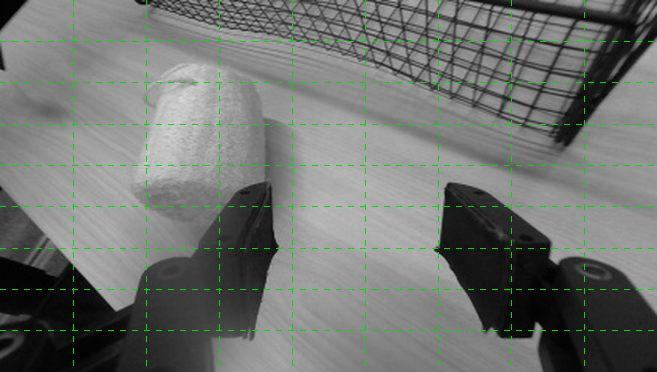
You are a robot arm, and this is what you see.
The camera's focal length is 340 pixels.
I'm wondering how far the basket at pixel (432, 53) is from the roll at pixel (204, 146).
14.5 centimeters

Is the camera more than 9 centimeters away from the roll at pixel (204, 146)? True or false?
true

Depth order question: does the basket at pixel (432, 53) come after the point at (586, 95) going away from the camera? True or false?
true

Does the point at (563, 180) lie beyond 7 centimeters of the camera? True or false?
true

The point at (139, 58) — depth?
30.0 centimeters

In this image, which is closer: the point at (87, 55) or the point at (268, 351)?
the point at (268, 351)

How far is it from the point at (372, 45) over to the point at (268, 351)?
19.1 centimeters

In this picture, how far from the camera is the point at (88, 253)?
23.2 centimeters

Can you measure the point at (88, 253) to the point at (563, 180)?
29.1 centimeters

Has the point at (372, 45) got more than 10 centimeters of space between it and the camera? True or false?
true

